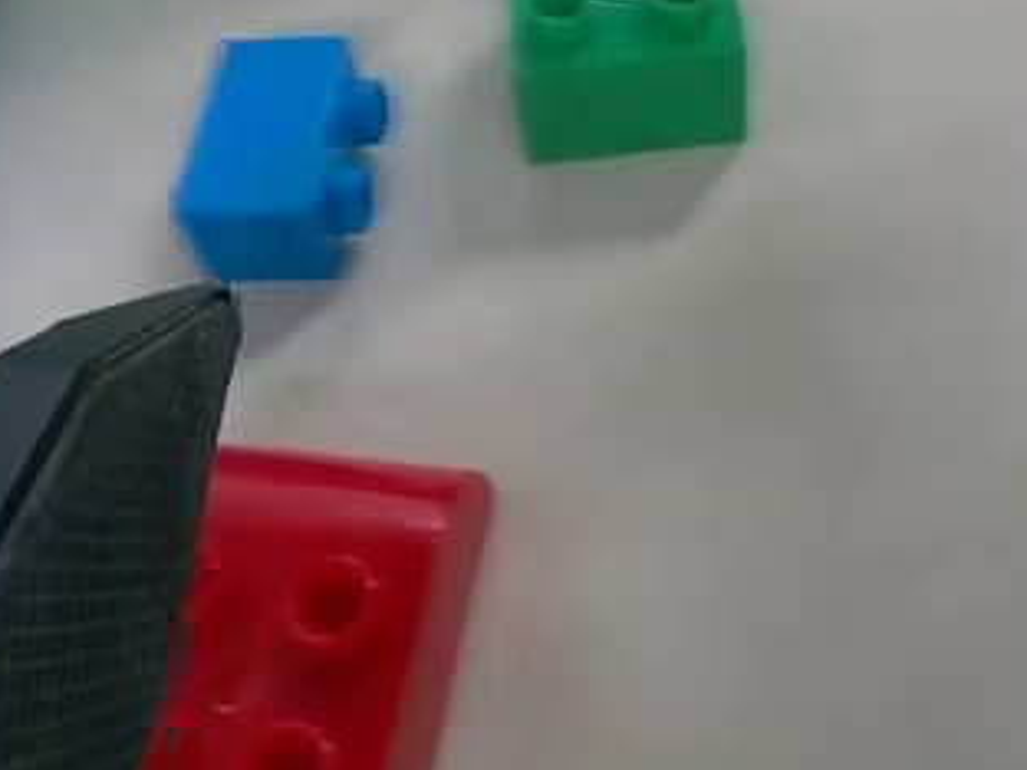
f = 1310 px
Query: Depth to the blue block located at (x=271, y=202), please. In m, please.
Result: about 0.168 meters
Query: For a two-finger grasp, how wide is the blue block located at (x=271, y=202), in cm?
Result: about 2.4 centimeters
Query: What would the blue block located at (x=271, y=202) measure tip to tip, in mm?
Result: about 35 millimeters
